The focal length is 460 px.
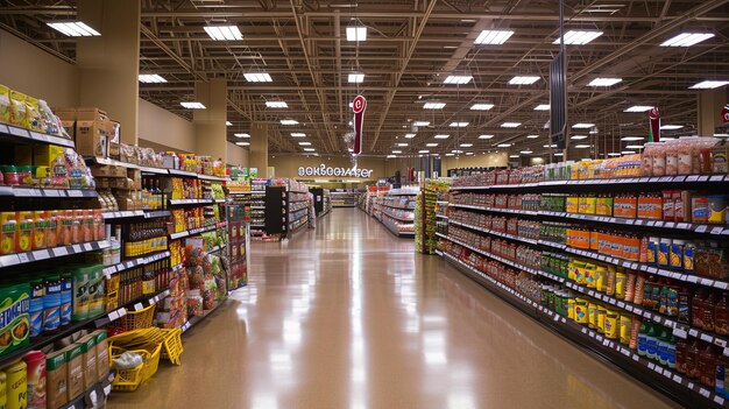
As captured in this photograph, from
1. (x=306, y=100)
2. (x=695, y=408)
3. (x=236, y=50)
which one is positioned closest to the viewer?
(x=695, y=408)

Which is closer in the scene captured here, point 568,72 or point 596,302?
point 596,302

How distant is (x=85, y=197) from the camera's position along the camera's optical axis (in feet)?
10.9

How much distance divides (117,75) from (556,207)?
25.7 ft

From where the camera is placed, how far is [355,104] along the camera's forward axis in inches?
443

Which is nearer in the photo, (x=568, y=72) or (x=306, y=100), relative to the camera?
(x=568, y=72)

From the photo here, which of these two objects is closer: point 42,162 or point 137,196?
point 42,162

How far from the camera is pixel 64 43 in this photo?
13219mm

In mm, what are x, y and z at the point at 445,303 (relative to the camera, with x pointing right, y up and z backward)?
(1155, -1413, -6602)

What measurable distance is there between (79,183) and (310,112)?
1901 centimetres

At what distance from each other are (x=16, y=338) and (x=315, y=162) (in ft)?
140

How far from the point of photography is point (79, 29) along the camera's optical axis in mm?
8273

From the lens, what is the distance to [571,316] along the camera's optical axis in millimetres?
4926

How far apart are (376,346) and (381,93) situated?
16067mm

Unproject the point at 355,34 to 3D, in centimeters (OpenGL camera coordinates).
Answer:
(-19, 374, -1016)

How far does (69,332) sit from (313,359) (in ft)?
6.80

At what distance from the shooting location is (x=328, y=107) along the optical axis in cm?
2314

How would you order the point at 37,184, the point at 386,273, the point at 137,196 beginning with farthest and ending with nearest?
the point at 386,273 > the point at 137,196 > the point at 37,184

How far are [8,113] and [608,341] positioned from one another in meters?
4.78

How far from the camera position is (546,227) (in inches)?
225

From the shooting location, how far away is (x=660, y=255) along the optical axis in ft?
12.2

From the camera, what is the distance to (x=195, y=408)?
3.27m

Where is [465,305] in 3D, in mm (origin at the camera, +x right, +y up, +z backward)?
(1412, -1420, -6480)
